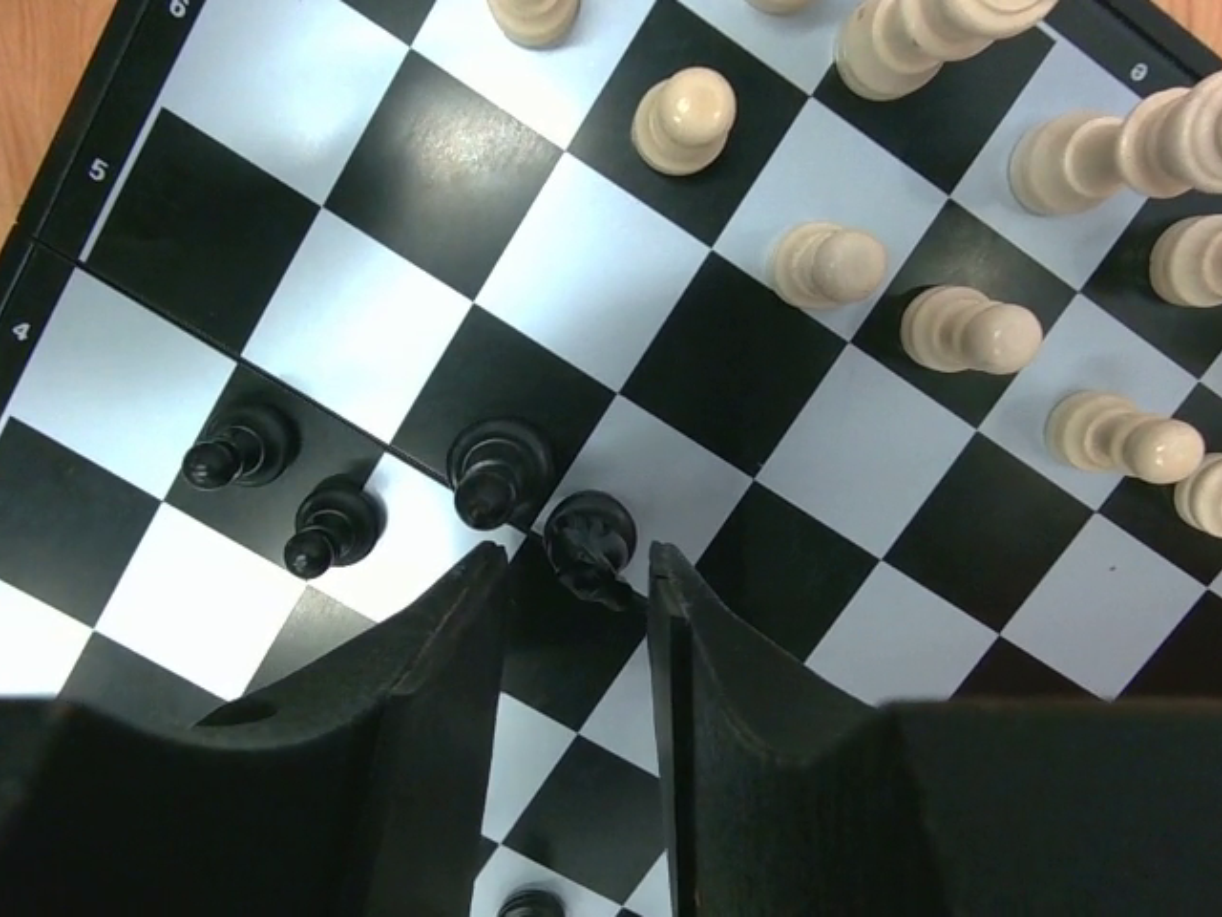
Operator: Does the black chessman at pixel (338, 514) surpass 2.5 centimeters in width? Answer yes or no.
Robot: no
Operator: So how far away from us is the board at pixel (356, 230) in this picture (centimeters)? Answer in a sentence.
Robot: The camera is separated from the board at pixel (356, 230) by 14.7 centimeters.
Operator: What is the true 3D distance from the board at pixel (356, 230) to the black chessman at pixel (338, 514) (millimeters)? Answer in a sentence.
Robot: The board at pixel (356, 230) and the black chessman at pixel (338, 514) sit about 51 millimeters from each other.
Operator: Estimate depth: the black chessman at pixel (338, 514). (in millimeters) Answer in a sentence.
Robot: The black chessman at pixel (338, 514) lies at roughly 150 millimeters from the camera.
